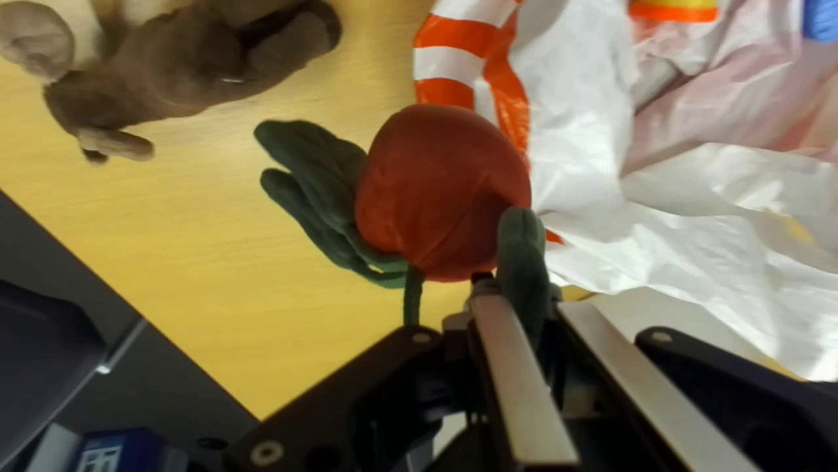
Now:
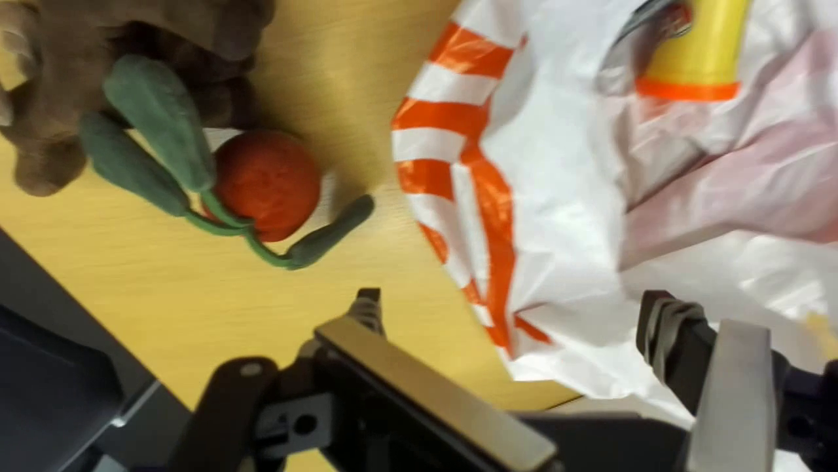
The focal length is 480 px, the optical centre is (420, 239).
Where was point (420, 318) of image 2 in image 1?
hidden
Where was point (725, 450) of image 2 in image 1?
on the gripper
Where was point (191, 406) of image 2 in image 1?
[181, 348]
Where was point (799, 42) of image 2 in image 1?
out of view
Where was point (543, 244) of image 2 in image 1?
[556, 153]
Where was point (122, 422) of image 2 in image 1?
[107, 368]
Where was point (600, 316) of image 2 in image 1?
[599, 218]
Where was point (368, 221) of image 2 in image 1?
hidden
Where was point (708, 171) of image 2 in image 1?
[685, 90]
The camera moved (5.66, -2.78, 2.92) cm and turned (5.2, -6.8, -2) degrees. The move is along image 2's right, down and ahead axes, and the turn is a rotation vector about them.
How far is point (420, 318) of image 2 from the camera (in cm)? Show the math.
Same point in image 1: hidden, so can't triangulate
Depth ≈ 48.7 cm
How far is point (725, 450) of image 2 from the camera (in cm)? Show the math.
Same point in image 1: it moves with the camera, so can't triangulate
Depth ≈ 7.5 cm
